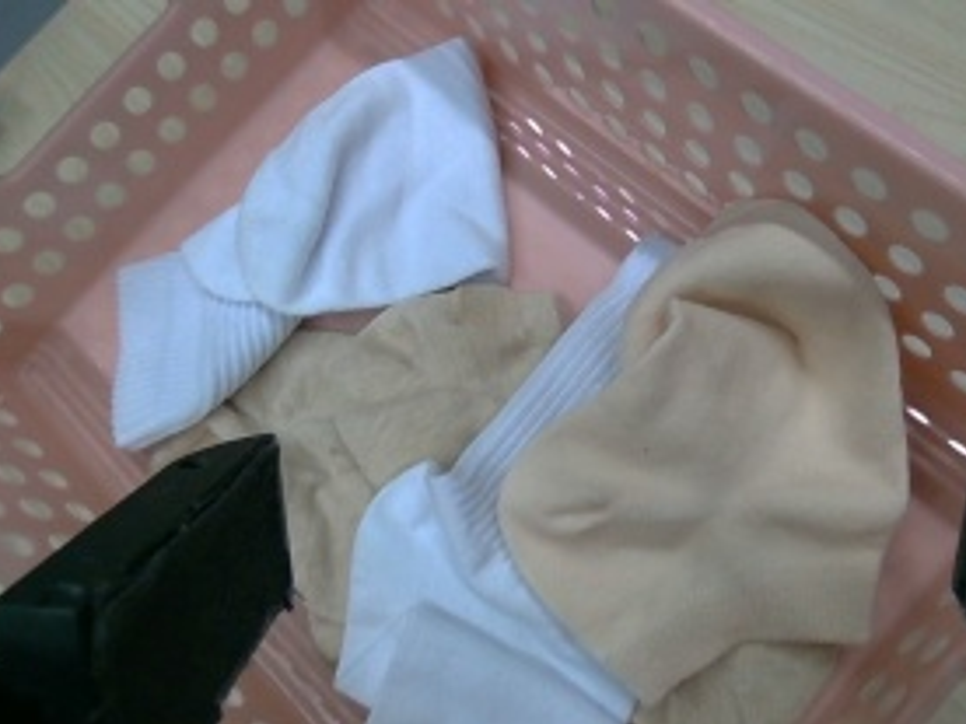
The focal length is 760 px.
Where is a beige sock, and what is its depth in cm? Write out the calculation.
Position in the image: (701, 501)
Opposite edges: (595, 649), (884, 311)
Span in pixels = √((884 − 595)² + (649 − 311)²) = 445 px
Actual span ≈ 10.7 cm
Distance from the camera = focal length × actual span ÷ span in pixels = 760 × 10.7 ÷ 445 = 18.3 cm
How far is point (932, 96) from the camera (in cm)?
23.3
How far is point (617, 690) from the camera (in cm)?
20.1
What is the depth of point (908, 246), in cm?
16.6
